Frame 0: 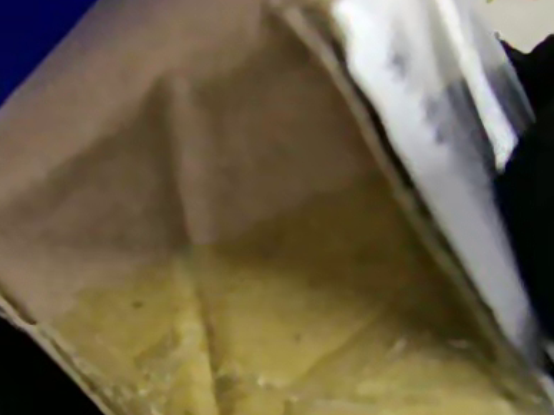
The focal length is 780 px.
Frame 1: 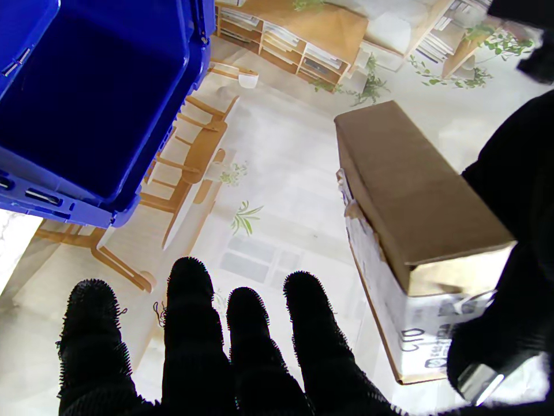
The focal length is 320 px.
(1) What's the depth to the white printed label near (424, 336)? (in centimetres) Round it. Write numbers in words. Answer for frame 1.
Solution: Thirteen centimetres
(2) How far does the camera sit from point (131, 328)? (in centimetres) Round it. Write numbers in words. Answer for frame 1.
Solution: Fifty-eight centimetres
